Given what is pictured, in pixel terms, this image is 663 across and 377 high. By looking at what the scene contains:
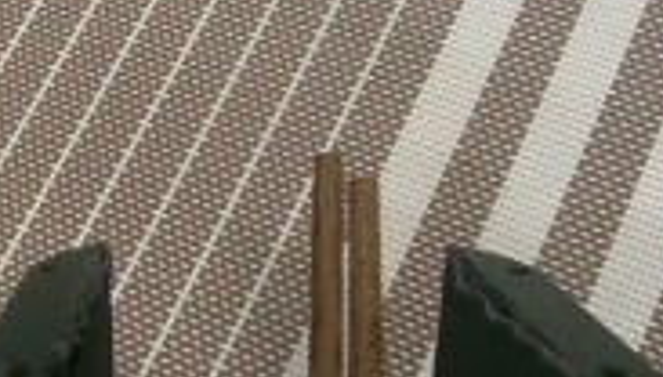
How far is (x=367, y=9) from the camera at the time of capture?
17.8cm

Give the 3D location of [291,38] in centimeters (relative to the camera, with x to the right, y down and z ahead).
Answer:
(-0.9, -3.2, 17.6)

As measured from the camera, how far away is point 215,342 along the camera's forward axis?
0.499 ft

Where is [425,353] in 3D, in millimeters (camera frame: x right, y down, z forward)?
(17, 31, 152)

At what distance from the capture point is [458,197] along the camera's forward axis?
163mm

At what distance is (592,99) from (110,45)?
0.337ft

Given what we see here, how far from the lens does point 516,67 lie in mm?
173

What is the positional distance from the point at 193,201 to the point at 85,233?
2.4cm

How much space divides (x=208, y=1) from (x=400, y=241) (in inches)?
2.74

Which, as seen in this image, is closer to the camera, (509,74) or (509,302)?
(509,302)

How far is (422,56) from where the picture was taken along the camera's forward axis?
0.571 feet

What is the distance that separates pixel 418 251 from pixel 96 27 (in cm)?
8.8

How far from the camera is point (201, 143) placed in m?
0.17

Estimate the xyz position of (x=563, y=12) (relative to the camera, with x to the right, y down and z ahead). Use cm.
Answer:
(4.7, -3.6, 17.8)

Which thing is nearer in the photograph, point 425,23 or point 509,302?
point 509,302

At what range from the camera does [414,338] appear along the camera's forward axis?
0.15 metres

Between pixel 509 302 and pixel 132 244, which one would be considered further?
pixel 132 244

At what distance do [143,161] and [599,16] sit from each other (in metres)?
0.10

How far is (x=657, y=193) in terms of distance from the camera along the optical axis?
163 mm

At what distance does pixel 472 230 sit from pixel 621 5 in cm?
5.8

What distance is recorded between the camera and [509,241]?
16.0 centimetres
